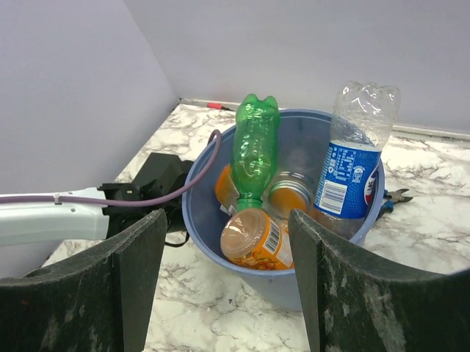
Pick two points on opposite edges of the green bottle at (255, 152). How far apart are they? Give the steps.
Real span: about 5.6 cm
Endpoints: (233, 151), (277, 154)
Apparent span = sqrt((277 - 233)^2 + (154 - 151)^2) = 44 px
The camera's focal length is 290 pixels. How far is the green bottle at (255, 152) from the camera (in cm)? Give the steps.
Depth = focal length * real span / apparent span = 290 * 5.6 / 44 = 36.9 cm
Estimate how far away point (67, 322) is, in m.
0.064
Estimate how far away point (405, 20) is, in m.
0.523
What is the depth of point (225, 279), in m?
0.582
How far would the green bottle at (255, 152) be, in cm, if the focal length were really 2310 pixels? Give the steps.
Depth = focal length * real span / apparent span = 2310 * 5.6 / 44 = 294.0 cm
